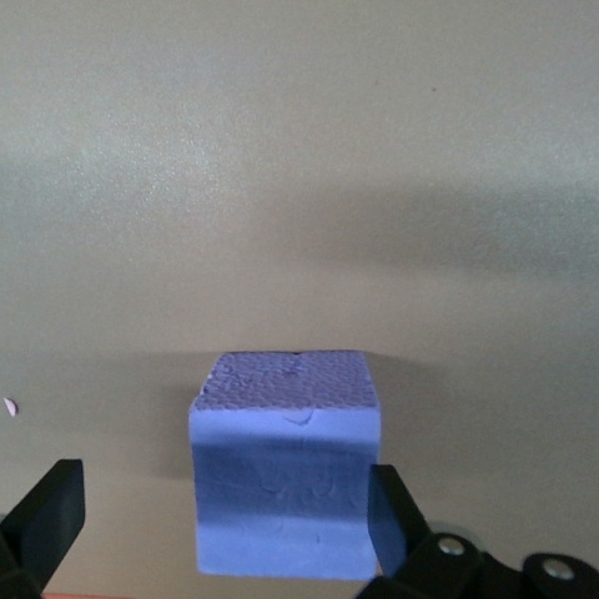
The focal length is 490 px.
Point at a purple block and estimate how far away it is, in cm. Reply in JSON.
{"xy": [285, 424], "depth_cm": 14.7}
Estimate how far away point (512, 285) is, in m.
0.185
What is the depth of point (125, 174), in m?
0.192
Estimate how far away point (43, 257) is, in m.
0.204
